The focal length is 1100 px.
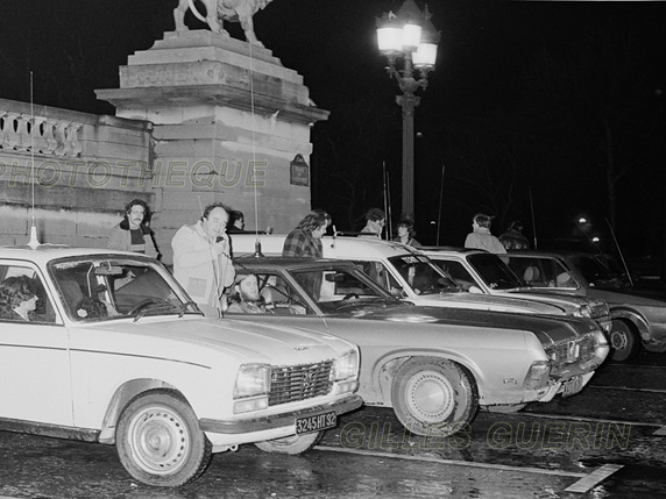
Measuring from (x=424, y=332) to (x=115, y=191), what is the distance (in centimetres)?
768

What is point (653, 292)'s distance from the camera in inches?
584

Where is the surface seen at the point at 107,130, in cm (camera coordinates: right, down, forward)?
(-319, -168, 1555)

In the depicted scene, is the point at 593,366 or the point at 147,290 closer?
the point at 147,290

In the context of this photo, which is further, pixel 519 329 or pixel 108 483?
pixel 519 329

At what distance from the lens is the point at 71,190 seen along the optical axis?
48.8 ft

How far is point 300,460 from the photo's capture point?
27.0 feet

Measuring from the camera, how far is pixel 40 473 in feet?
25.1

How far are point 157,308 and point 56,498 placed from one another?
1660 mm

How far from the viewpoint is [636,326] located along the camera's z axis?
14.6m

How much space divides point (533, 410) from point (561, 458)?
2333 mm

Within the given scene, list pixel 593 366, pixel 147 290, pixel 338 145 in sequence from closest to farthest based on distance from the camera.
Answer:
pixel 147 290 → pixel 593 366 → pixel 338 145

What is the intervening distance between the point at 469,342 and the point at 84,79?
3294cm

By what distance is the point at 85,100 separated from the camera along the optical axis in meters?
39.3

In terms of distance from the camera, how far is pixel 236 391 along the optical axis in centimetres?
695

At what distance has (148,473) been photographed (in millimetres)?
7094

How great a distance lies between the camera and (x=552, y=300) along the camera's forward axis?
12.2m

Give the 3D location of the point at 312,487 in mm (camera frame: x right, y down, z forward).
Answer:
(-135, 1585, 7308)

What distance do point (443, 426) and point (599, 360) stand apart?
6.86 feet

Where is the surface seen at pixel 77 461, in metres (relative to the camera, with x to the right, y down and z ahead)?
(-1.89, 1.56, 8.11)

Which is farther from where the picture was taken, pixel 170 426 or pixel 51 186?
pixel 51 186

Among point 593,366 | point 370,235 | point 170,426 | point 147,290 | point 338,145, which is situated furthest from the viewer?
point 338,145

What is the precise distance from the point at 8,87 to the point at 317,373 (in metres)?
33.2
